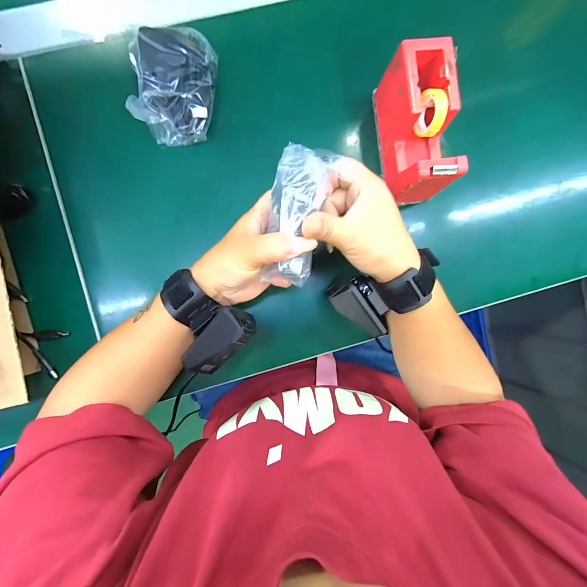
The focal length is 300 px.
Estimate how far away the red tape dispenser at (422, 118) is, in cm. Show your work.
Edge pixels: (409, 39), (427, 199)
True size ≈ 16.3 cm
Apparent size = √((427 - 409)² + (199 - 39)²) = 161 px
Depth = focal length · true size / apparent size = 300 · 16.3 / 161 = 30.4 cm
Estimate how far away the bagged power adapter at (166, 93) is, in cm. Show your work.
Edge pixels: (171, 26), (171, 146)
True size ≈ 12.8 cm
Apparent size = 146 - 26 = 120 px
Depth = focal length · true size / apparent size = 300 · 12.8 / 120 = 32.0 cm
